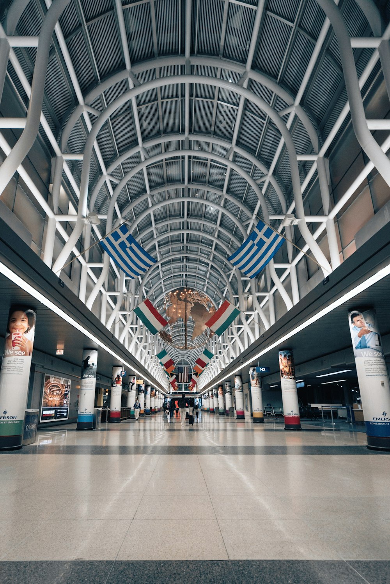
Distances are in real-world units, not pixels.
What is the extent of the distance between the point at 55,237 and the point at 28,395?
1290 centimetres

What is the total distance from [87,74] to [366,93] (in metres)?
12.8

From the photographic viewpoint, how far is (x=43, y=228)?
1661 cm

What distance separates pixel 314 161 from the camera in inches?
722

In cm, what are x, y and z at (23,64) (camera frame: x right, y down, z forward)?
(-679, -900, 1336)

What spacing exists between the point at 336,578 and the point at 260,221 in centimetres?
1264

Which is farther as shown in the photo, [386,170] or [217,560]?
[386,170]

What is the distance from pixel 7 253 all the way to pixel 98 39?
12760 millimetres

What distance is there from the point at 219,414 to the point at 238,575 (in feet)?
207

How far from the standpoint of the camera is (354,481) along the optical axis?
23.1ft

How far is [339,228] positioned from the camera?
16.8m

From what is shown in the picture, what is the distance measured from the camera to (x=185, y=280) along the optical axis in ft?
170

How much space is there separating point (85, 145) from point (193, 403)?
32.5m

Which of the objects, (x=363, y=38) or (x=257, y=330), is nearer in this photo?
(x=363, y=38)

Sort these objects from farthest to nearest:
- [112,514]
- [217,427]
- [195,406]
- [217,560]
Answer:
[195,406] → [217,427] → [112,514] → [217,560]

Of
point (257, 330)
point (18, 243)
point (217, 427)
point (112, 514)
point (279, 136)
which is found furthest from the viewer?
point (257, 330)

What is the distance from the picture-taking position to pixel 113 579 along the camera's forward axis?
3.12m

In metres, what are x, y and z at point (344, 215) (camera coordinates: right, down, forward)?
(7.14, -3.68, 16.16)

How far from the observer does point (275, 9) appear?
49.4 feet

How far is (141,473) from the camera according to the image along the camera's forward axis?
798 centimetres

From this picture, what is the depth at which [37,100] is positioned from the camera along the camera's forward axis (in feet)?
36.2

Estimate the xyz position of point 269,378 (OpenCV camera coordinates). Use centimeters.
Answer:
(1039, 1199, 4694)

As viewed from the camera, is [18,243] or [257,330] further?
[257,330]
